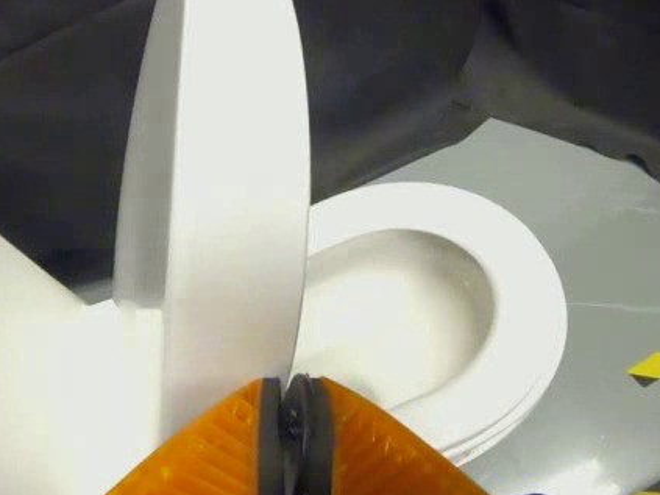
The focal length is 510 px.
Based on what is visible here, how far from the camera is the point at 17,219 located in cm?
90.5

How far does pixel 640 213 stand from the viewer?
3.002 feet

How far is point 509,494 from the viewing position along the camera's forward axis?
2.094 feet

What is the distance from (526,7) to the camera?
38.78 inches

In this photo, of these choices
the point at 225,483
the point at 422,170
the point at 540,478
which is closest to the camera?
the point at 225,483

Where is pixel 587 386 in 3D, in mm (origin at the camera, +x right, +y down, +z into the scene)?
(411, 266, 719)

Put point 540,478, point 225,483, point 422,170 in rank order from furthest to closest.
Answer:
point 422,170
point 540,478
point 225,483

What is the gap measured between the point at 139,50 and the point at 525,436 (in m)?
0.952

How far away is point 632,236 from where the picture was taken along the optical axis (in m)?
0.884

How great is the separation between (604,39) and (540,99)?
286 mm

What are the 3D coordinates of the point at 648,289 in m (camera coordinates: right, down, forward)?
(0.578, 0.108, 0.801)

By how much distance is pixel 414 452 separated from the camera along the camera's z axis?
10.7 cm

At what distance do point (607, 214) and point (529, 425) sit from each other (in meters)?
0.513

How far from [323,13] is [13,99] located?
603 millimetres

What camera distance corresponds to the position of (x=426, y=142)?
48.99 inches

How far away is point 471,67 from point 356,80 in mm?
363

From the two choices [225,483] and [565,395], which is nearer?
[225,483]

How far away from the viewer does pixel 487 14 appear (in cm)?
109.1

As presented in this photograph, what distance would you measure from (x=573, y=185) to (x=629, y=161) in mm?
171

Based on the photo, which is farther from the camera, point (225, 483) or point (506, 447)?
point (506, 447)

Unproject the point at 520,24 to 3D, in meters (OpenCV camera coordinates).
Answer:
(0.465, -0.584, 1.042)

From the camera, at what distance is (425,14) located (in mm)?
983

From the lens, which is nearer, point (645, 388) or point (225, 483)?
point (225, 483)
